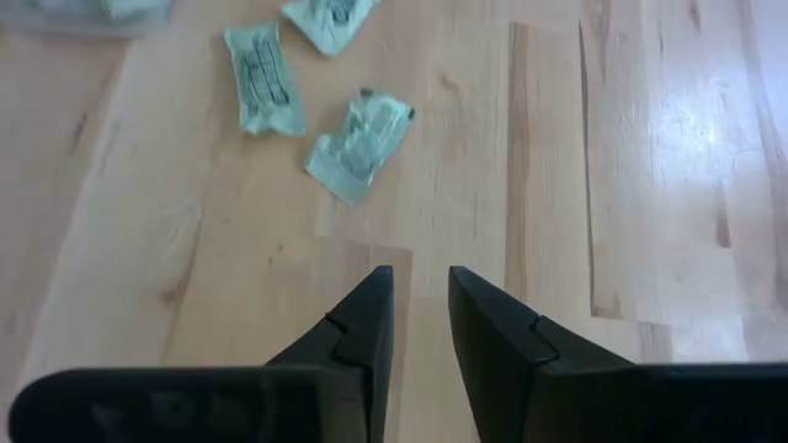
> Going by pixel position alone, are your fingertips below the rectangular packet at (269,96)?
Yes.
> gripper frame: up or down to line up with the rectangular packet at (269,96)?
You'd move up.
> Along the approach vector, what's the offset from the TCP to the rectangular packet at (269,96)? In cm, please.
I'd say 7.9 centimeters.
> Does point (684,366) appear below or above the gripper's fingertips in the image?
Point (684,366) appears below the gripper's fingertips in the image.
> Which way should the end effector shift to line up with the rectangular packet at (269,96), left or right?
Going by the photo, left.
